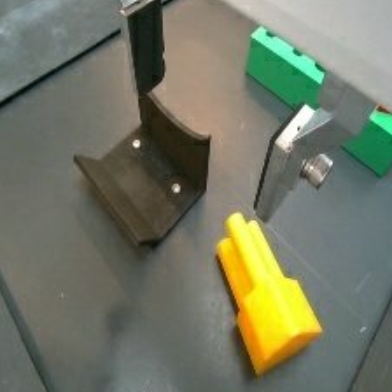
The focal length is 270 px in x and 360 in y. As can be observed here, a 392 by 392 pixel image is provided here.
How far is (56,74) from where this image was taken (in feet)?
1.41

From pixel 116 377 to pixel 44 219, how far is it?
6.41 inches

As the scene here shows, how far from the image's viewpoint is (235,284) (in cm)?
27.2

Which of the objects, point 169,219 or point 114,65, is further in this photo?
point 114,65

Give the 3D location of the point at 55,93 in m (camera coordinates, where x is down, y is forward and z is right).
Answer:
(-0.118, 0.410, -0.217)

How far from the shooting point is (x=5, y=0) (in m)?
0.39

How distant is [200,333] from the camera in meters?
0.27

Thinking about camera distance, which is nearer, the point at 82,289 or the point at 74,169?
the point at 82,289

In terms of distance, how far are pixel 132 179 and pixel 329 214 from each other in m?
0.24

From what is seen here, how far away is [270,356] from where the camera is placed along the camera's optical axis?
0.22 meters

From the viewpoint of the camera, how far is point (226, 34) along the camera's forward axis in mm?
491

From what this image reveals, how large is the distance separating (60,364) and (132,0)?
0.807ft

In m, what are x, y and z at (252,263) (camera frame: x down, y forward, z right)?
(0.045, 0.247, 0.051)

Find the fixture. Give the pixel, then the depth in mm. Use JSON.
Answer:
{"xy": [145, 182], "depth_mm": 336}

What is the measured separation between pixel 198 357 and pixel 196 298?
0.142 feet

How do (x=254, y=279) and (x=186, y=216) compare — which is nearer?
(x=254, y=279)

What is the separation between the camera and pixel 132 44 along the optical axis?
147mm

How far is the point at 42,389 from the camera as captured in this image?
23.5cm
